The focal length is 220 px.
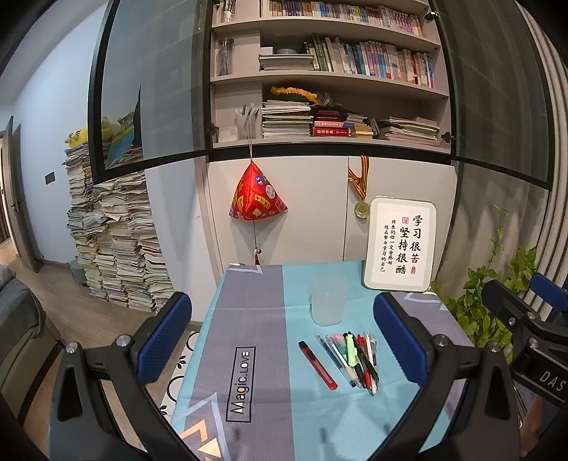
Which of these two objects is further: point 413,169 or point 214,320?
point 413,169

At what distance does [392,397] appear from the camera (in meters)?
0.245

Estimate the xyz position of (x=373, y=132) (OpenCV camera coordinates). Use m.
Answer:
(0.395, -0.442, 0.840)

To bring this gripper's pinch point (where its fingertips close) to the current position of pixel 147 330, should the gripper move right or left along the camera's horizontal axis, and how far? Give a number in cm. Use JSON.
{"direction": "left", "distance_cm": 5.6}

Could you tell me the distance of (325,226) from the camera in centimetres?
83.2

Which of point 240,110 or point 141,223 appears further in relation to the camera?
point 141,223

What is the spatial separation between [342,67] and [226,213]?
0.798 meters

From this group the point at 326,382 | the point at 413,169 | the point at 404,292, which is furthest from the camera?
the point at 413,169

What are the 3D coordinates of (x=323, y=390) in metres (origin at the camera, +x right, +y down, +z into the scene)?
(0.063, 0.261, 0.283)

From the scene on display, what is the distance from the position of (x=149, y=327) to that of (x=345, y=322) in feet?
1.418

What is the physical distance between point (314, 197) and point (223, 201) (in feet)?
1.122

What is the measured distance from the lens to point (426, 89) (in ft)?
2.043

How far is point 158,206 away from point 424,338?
88.4cm

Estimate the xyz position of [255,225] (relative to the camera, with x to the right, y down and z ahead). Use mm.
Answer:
(-115, -23, 836)

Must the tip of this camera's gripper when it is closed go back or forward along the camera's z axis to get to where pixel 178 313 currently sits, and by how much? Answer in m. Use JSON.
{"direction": "back", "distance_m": 0.042}

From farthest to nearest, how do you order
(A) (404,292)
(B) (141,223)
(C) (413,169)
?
(B) (141,223) → (C) (413,169) → (A) (404,292)

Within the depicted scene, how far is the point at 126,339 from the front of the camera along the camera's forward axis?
6.1 centimetres

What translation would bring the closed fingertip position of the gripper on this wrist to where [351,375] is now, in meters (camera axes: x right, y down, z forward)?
(0.113, 0.211, 0.170)

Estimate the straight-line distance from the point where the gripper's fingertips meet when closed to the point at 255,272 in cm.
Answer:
50.7

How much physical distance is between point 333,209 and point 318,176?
0.465 feet

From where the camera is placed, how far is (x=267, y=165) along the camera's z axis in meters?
0.745

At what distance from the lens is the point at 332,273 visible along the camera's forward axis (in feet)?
1.987

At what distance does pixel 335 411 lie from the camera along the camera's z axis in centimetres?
24.1

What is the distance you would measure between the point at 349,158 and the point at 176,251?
2.524 feet

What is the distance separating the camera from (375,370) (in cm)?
30.1

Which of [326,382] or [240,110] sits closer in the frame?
[326,382]

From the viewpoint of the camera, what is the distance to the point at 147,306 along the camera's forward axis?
107.6 cm
